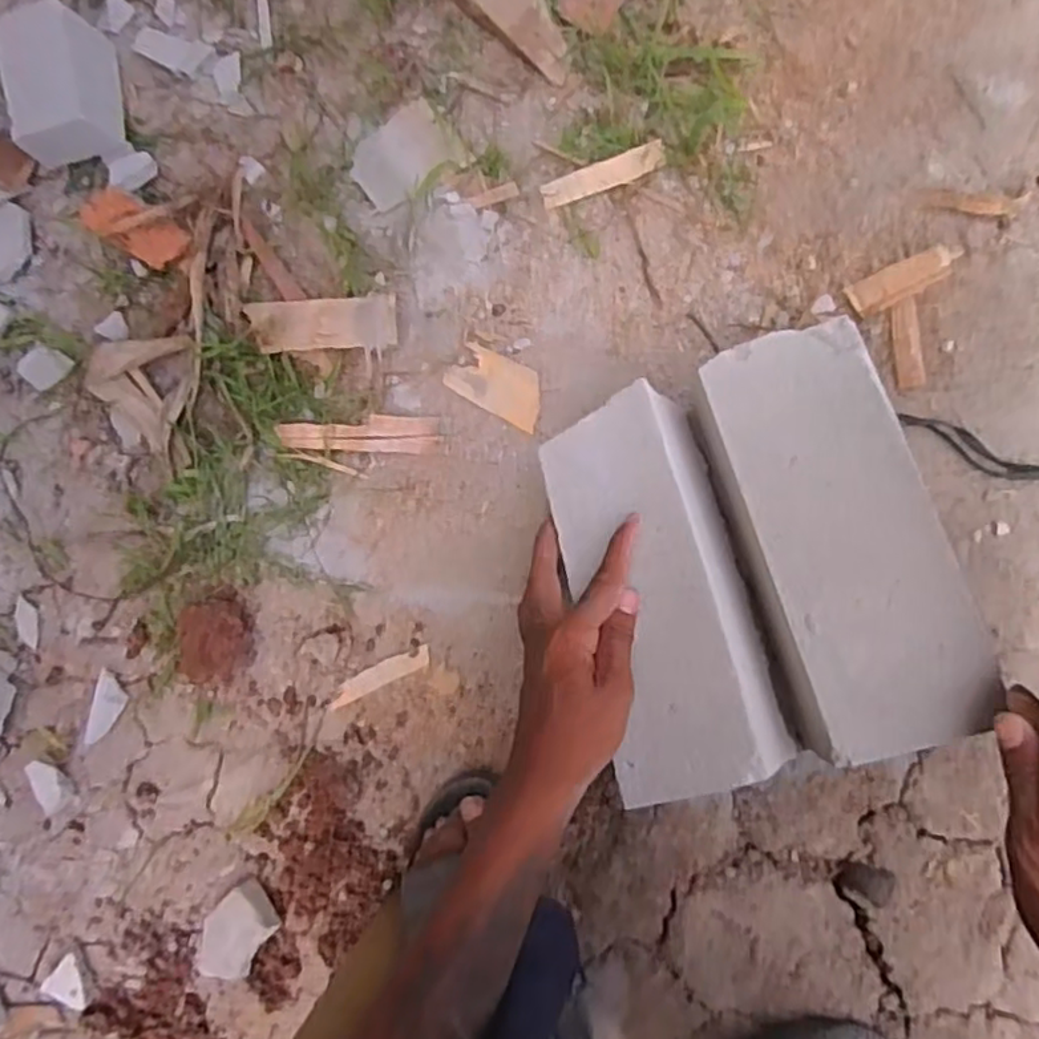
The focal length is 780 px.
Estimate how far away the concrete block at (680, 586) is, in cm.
53.3
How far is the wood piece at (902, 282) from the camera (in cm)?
59.0
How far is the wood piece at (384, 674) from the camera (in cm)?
65.5
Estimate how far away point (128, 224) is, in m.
0.648
